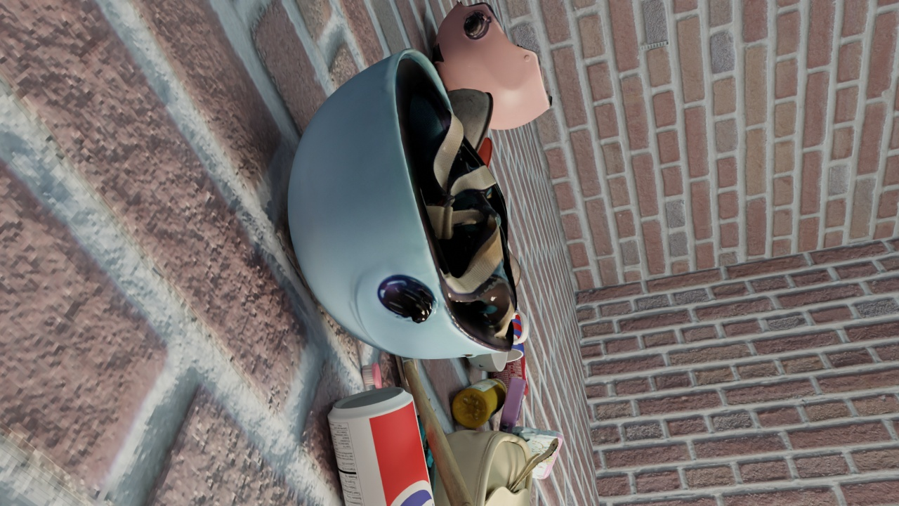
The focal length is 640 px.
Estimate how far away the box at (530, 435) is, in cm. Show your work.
Edge pixels: (512, 377), (544, 478)
Actual size ≈ 16.1 cm
Apparent size = √((544 - 512)² + (478 - 377)²) = 106 px
Depth = focal length × actual size / apparent size = 640 × 16.1 / 106 = 97.2 cm
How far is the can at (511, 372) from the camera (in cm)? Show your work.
Edge pixels: (524, 344), (524, 395)
Actual size ≈ 9.1 cm
Apparent size = 395 - 344 = 51 px
Depth = focal length × actual size / apparent size = 640 × 9.1 / 51 = 114.2 cm
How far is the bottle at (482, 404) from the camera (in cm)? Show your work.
Edge pixels: (451, 404), (503, 404)
Actual size ≈ 7.6 cm
Apparent size = 503 - 451 = 52 px
Depth = focal length × actual size / apparent size = 640 × 7.6 / 52 = 93.5 cm
